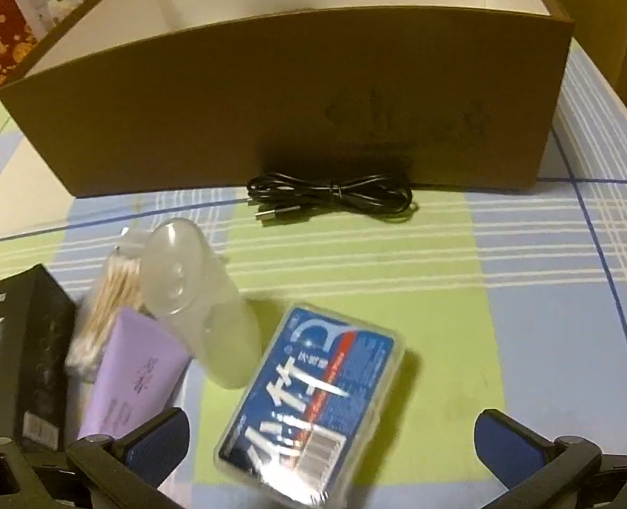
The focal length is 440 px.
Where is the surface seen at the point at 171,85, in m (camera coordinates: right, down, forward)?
(-0.078, -0.094, 0.224)

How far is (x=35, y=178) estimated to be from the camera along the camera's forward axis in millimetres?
361

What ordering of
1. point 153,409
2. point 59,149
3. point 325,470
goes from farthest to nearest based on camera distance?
1. point 59,149
2. point 153,409
3. point 325,470

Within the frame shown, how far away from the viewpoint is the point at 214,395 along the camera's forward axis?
8.35 inches

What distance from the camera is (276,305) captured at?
23.8 cm

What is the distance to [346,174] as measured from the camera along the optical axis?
10.54 inches

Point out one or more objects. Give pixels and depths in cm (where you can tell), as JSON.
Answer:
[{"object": "big brown box", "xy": [285, 104], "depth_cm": 22.8}, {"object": "purple tube", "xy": [134, 377], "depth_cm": 20.1}, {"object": "blue label", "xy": [312, 412], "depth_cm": 16.8}, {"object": "coiled black cable", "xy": [333, 196]}]

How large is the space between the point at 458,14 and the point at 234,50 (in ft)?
0.350

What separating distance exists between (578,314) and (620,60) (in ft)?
2.288

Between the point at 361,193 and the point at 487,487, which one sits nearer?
the point at 487,487

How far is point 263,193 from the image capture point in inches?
10.42

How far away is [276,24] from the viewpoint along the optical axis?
18.6 cm

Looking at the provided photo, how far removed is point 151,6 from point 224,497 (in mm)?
459

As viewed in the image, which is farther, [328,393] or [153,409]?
[153,409]

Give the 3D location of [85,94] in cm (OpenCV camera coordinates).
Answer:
(-13.7, -10.0, 23.2)

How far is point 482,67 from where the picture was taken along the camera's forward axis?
18.8cm

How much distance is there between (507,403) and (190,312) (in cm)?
14.6

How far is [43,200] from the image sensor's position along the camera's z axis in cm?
33.9
